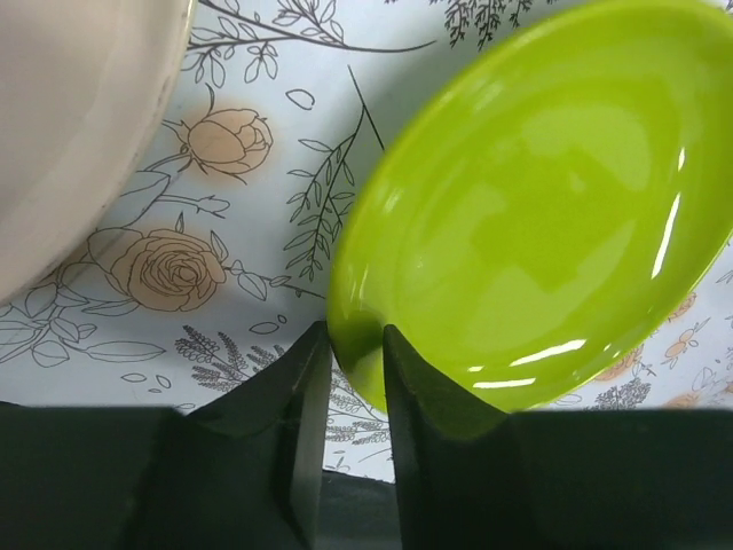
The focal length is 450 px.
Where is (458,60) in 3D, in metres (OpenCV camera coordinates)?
(0.026, -0.055, 0.113)

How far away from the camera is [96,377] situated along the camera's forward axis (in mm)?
134

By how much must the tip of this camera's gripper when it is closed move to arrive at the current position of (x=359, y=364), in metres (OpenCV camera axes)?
(0.002, 0.011, 0.005)

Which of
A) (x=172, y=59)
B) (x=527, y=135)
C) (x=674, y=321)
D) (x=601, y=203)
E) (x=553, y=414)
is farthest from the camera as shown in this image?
(x=674, y=321)

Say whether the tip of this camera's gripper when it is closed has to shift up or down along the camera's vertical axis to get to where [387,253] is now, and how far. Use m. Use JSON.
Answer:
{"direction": "up", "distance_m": 0.026}

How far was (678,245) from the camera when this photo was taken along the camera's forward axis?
18.1 cm

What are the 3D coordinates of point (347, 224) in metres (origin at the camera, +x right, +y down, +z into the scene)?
(-0.003, -0.015, 0.121)

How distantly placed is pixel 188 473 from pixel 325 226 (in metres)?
0.092

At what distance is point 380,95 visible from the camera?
0.112m

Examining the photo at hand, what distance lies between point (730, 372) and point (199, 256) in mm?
327

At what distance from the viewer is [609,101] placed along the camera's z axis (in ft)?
0.435

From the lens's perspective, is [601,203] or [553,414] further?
[601,203]

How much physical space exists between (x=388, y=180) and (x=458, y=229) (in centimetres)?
3.4

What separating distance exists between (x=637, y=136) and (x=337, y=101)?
4.01 inches

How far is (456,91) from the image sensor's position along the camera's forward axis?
0.358 feet

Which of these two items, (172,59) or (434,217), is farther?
(434,217)

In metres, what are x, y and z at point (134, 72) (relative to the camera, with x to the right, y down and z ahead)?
(-0.042, -0.039, 0.084)

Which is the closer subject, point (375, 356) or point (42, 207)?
point (42, 207)

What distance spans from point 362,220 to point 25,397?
0.363ft

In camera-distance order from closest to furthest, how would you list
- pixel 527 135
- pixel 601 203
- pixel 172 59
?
pixel 172 59 → pixel 527 135 → pixel 601 203

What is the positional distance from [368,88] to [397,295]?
65 millimetres

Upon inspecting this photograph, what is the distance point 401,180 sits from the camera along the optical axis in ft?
0.399

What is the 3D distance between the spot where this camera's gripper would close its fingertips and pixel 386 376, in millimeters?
22

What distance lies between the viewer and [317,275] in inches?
5.41

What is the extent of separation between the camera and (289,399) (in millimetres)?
85

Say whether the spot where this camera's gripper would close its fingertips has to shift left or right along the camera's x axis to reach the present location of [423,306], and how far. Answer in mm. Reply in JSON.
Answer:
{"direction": "right", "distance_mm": 24}

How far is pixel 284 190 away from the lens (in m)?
0.118
